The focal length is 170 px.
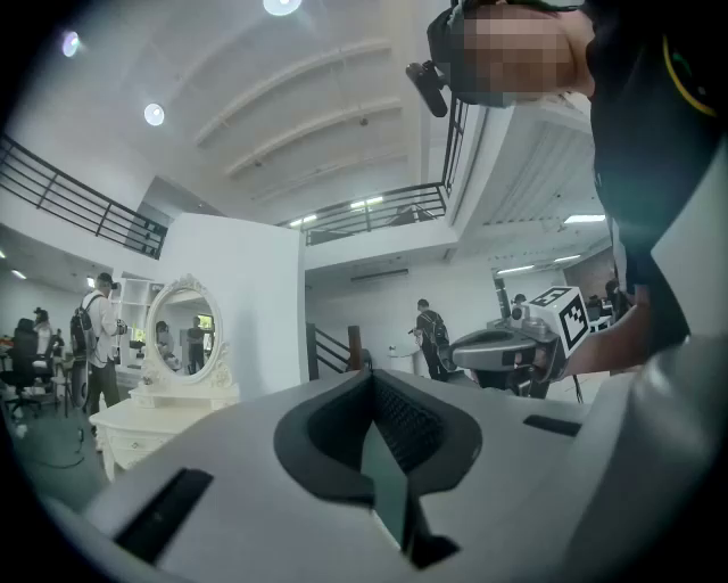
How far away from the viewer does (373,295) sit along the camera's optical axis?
167.16 inches

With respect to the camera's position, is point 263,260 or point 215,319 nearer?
point 215,319

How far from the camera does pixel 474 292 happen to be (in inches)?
154.72

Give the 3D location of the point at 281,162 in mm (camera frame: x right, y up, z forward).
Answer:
(-2353, 3578, 3882)

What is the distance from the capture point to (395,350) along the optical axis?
3.08 m

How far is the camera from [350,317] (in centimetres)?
420.6

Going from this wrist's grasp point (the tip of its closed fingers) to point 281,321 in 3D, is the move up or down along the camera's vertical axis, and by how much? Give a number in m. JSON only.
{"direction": "down", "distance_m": 0.189}

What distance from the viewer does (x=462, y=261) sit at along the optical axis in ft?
13.65

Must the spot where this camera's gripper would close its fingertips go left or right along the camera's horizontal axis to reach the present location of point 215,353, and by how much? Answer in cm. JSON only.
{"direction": "left", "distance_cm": 97.5}

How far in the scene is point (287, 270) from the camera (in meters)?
1.30

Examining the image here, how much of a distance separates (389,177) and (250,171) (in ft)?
13.38

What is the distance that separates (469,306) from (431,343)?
68.45 inches

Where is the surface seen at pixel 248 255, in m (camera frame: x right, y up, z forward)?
(-1.123, 0.327, 1.449)

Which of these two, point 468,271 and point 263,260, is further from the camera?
point 468,271

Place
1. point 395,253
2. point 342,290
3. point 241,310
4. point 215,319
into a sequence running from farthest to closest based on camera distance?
1. point 342,290
2. point 395,253
3. point 241,310
4. point 215,319

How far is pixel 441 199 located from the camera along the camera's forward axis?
3405 millimetres

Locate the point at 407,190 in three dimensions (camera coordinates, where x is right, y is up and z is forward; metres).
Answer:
(0.985, 2.309, 3.620)

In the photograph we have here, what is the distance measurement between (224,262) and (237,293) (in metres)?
0.46

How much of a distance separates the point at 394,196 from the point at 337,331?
350.4 centimetres

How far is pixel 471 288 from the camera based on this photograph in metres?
3.96

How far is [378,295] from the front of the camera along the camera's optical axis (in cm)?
422.7

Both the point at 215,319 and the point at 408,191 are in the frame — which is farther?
the point at 408,191

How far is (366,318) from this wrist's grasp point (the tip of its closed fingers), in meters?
4.09

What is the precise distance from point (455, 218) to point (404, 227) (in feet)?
3.15

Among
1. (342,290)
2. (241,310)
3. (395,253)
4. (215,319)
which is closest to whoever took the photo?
(215,319)

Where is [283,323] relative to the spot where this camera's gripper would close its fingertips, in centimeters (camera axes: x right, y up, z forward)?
(-62.0, -20.4, 109.4)

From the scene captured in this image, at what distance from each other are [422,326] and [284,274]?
2580 mm
